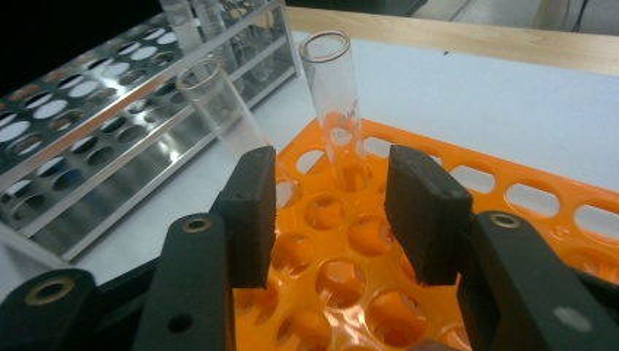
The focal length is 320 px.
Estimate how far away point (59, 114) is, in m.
0.188
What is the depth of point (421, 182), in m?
0.080
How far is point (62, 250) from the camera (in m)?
0.193
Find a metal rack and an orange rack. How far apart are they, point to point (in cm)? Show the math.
Metal rack: at (121, 149), depth ≈ 20.3 cm
Orange rack: at (342, 300), depth ≈ 11.1 cm
Difference in the image plane ≈ 14.5 cm
Depth difference = 20.3 − 11.1 = 9.2 cm
Total distance = √(difference in the image plane² + depth difference²) = √(14.5² + 9.2²) = 17.2 cm
